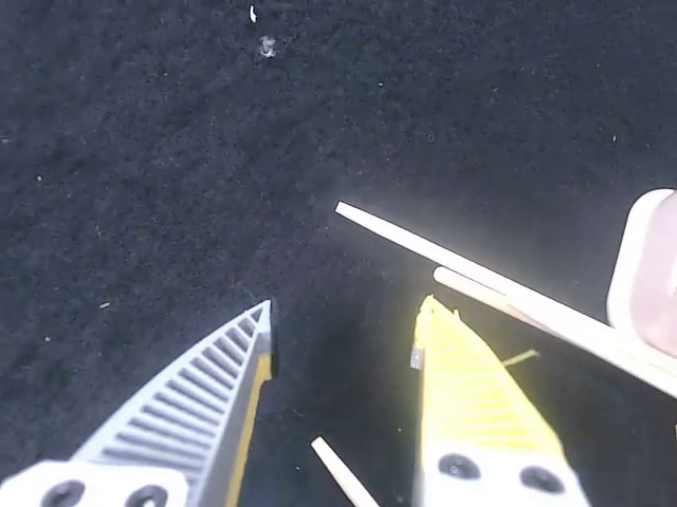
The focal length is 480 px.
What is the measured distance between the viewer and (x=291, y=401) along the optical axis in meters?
0.162

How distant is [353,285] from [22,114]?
0.143 m

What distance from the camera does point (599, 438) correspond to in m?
0.167

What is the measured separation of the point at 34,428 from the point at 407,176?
15.7 centimetres

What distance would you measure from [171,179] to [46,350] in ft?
0.239

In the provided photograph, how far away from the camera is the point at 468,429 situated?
8.6 centimetres

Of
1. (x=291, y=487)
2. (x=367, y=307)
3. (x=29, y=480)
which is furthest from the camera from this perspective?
(x=367, y=307)

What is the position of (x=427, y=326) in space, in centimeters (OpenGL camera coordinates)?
(2.5, -2.0, -12.1)

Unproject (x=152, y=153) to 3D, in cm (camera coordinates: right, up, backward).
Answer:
(-6.7, 3.6, -18.6)

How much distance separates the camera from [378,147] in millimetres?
196

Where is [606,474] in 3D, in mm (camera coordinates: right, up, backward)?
(96, -78, -164)

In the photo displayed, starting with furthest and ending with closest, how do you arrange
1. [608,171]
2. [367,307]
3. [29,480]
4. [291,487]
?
[608,171]
[367,307]
[291,487]
[29,480]

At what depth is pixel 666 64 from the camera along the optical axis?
223mm

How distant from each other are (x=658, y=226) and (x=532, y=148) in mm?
55

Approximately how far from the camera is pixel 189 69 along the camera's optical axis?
19.9 cm

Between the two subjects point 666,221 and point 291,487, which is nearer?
point 291,487

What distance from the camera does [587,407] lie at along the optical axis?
0.169 meters

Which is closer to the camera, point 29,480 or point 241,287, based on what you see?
point 29,480

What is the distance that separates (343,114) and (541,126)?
3.34 inches

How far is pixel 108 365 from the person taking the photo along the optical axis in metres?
0.160

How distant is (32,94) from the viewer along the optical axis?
188 mm

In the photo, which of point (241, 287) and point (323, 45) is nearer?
point (241, 287)

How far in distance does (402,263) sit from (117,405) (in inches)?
4.30
